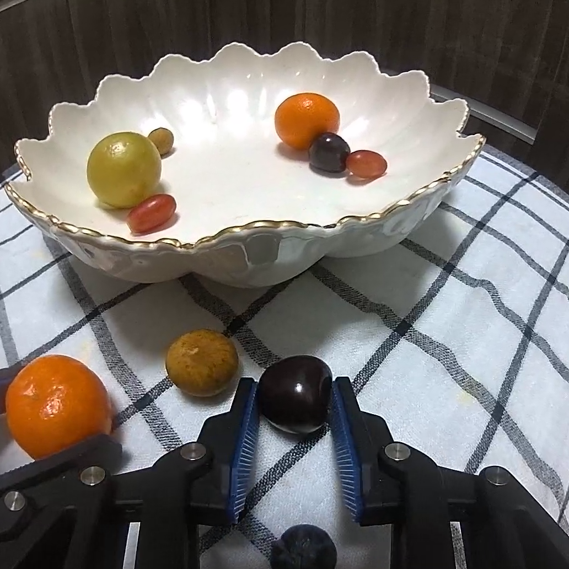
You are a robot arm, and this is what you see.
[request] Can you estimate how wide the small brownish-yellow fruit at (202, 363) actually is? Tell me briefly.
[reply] The small brownish-yellow fruit at (202, 363): about 26 millimeters.
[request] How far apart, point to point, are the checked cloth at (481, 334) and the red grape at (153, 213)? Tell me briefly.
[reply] Best guess: 181 millimeters.
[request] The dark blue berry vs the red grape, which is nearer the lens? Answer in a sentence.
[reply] The dark blue berry is in front.
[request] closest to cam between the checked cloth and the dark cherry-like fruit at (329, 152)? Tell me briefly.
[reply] The checked cloth, by the look of it.
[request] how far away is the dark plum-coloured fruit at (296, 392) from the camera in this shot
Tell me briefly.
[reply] Roughly 109 millimeters.
